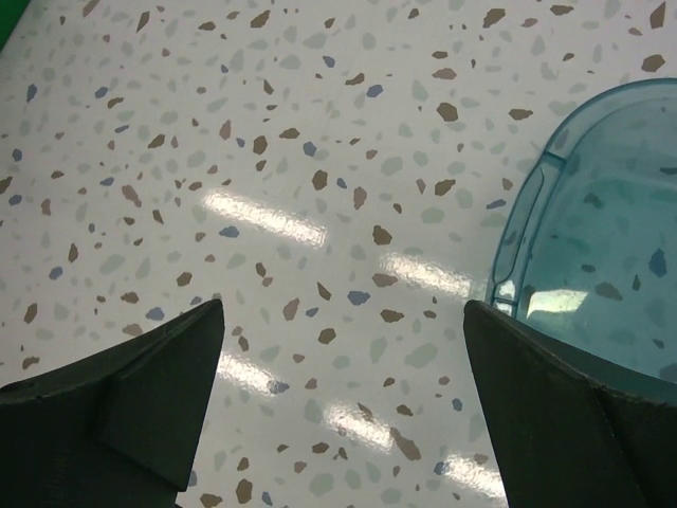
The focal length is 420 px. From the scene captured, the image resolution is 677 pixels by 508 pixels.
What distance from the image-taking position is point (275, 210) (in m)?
0.384

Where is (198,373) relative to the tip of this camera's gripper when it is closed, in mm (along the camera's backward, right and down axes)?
(27, -42, 15)

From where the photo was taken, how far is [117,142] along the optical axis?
1.400 ft

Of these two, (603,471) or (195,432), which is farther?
(195,432)

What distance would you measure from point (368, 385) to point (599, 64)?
34.0 cm

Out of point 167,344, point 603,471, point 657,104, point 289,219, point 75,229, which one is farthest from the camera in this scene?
point 75,229

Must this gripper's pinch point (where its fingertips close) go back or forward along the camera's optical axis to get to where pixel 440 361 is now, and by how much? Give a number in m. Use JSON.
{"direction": "forward", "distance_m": 0.188}

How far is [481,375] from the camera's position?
13.4cm

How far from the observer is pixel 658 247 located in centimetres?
32.4

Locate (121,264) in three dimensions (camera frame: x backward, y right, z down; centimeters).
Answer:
(-40.1, -21.9, 0.3)

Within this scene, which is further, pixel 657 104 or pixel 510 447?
pixel 657 104

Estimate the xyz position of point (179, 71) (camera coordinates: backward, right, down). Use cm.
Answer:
(-42.9, -17.4, -19.7)

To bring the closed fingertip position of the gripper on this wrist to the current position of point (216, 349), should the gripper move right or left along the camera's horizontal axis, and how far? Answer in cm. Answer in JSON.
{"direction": "left", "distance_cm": 4.3}

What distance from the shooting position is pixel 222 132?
40.8 cm

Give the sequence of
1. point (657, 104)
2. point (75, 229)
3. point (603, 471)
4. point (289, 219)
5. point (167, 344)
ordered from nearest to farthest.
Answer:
1. point (603, 471)
2. point (167, 344)
3. point (657, 104)
4. point (289, 219)
5. point (75, 229)

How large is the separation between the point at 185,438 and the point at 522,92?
0.376 meters

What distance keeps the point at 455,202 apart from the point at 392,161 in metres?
0.067

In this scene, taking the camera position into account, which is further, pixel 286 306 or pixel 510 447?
pixel 286 306

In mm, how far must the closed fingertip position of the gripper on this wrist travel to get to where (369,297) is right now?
208

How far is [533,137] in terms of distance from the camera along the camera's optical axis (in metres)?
0.356

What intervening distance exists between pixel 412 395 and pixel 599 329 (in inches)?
6.09

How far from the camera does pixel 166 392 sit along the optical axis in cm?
10.2

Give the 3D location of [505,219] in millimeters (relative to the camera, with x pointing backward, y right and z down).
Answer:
(-348, 133, -34)

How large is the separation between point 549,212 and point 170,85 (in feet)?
1.270

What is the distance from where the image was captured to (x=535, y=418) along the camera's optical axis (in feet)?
0.311

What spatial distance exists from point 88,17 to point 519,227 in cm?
51.3

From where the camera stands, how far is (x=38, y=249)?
1.377 feet
